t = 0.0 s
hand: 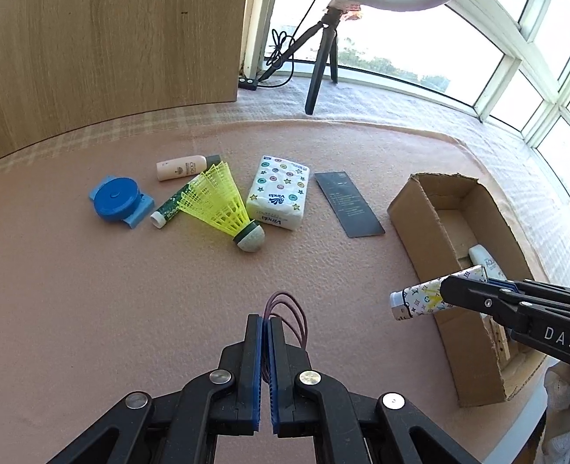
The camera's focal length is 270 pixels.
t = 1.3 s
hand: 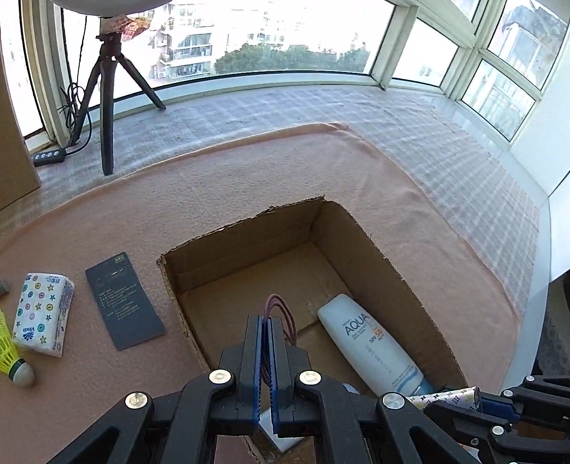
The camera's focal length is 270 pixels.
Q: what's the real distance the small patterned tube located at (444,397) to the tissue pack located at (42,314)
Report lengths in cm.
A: ~30.7 centimetres
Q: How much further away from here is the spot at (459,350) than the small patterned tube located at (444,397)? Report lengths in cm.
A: ~14.3 centimetres
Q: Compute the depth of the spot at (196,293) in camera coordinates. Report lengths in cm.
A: ~22.8 centimetres
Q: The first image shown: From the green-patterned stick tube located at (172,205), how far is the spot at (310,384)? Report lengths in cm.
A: ~21.4 centimetres
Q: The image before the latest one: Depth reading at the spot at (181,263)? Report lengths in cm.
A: ~22.3 centimetres
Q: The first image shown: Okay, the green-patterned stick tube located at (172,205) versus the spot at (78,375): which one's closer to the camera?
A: The spot at (78,375)
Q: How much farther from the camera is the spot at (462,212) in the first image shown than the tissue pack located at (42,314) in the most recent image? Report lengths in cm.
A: 20.1 centimetres
